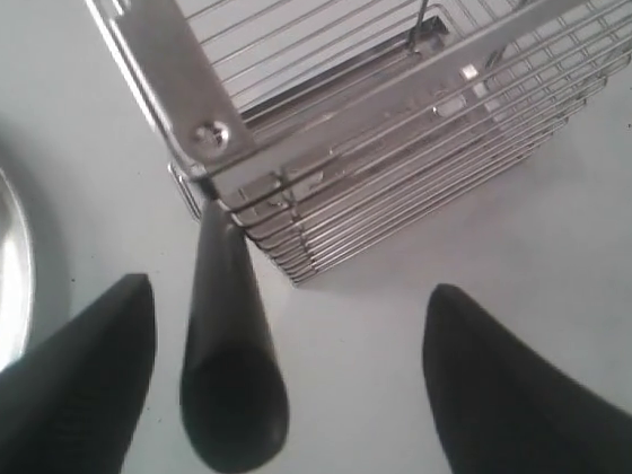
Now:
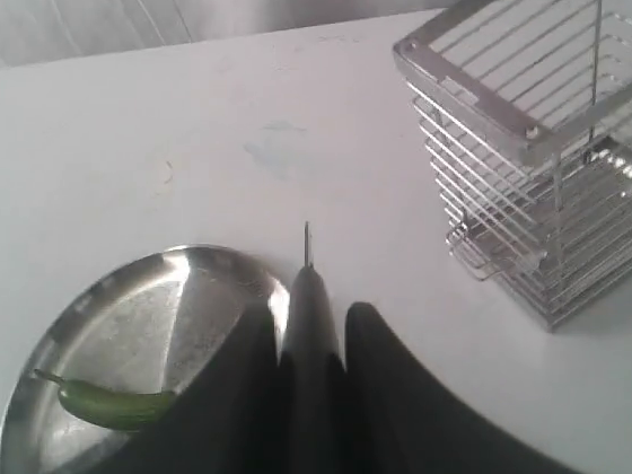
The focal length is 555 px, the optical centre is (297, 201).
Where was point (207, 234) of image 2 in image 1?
out of view
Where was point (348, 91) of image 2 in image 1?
out of view
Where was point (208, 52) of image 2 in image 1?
out of view
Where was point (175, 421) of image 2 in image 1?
on the gripper
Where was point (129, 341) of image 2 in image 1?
out of view
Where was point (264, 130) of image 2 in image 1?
out of view
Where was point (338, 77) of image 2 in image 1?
out of view
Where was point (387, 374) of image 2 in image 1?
on the gripper
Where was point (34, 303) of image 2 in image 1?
out of view
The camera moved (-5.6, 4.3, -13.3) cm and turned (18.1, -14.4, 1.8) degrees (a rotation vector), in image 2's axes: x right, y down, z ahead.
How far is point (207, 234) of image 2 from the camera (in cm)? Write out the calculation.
Match in image 1: out of view, so can't triangulate
Depth ≈ 52.9 cm
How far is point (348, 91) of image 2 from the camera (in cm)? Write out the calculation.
Match in image 1: out of view, so can't triangulate
Depth ≈ 58.1 cm
